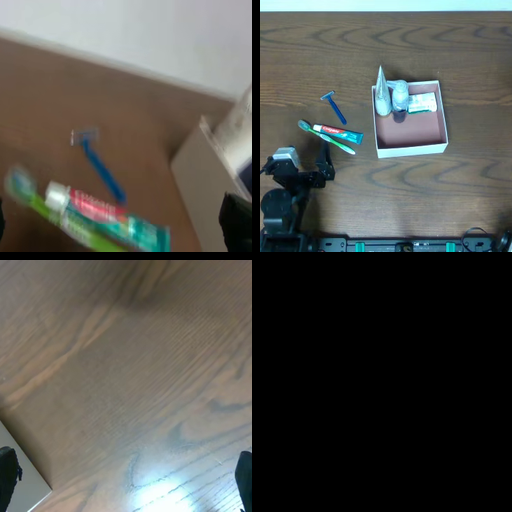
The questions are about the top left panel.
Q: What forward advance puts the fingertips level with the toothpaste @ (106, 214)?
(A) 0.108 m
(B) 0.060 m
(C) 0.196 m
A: A
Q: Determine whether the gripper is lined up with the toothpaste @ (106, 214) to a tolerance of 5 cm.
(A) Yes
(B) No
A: B
